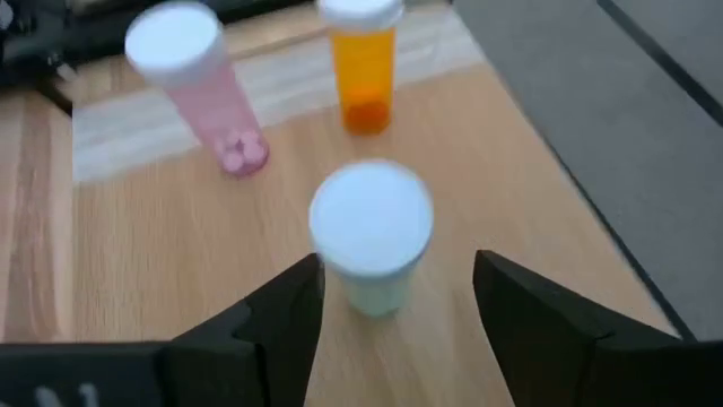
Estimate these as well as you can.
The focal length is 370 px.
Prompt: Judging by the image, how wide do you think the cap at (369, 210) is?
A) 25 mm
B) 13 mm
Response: A

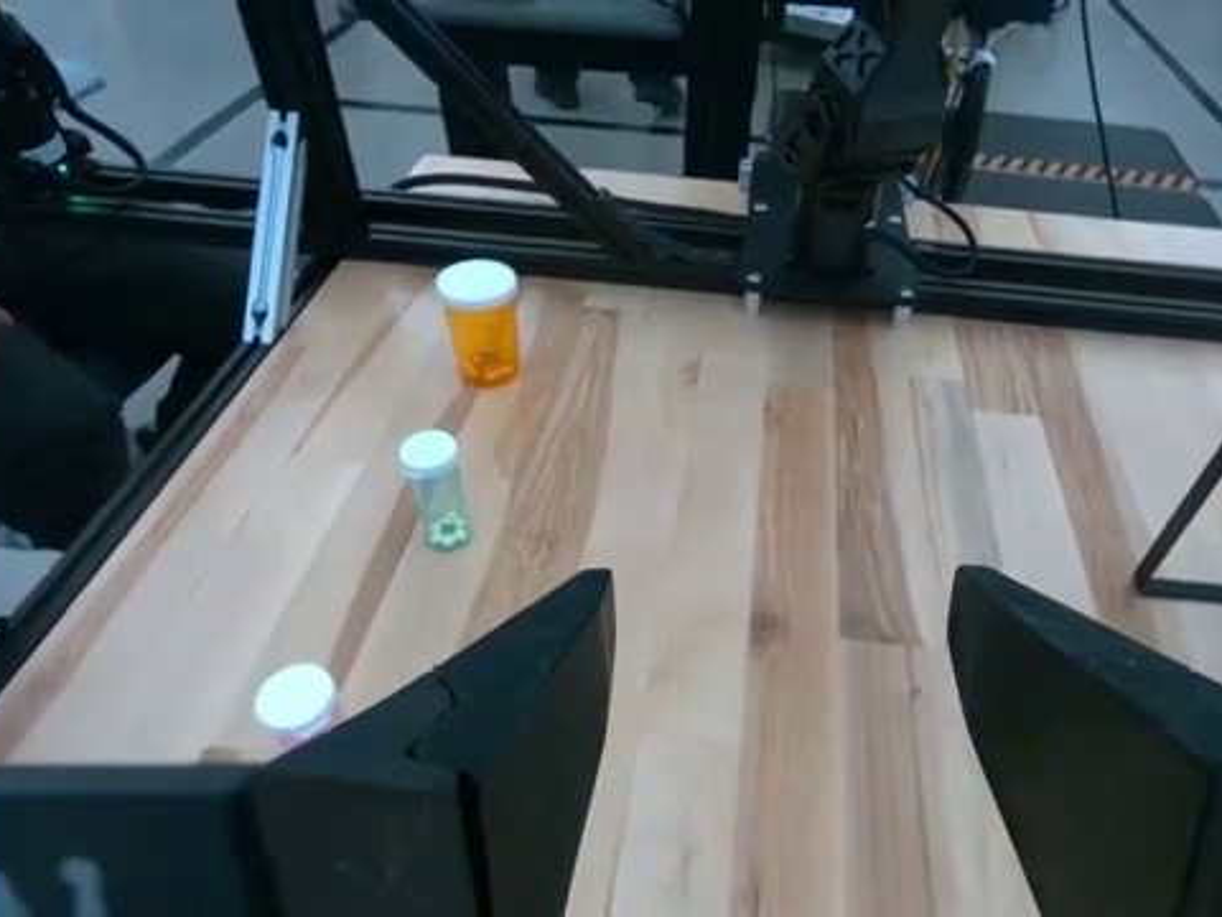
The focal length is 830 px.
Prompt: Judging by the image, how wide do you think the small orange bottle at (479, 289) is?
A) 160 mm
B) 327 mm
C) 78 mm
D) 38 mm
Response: D

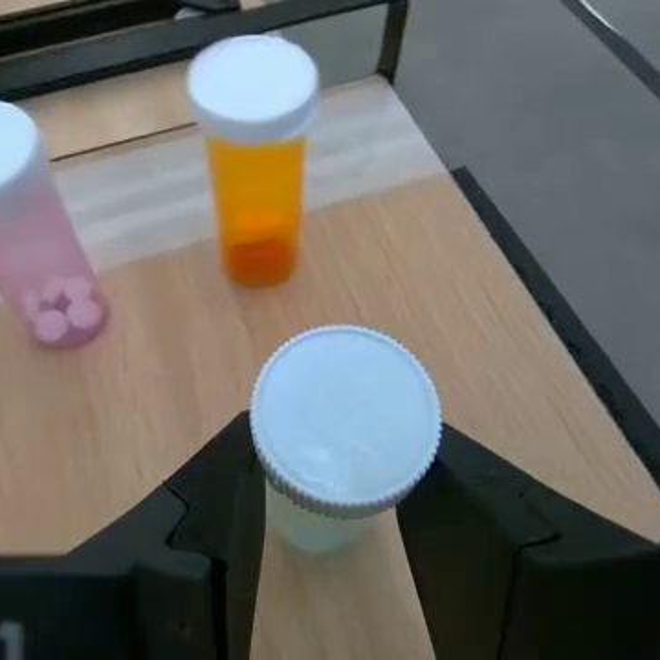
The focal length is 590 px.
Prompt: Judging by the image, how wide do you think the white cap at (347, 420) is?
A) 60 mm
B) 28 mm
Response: B

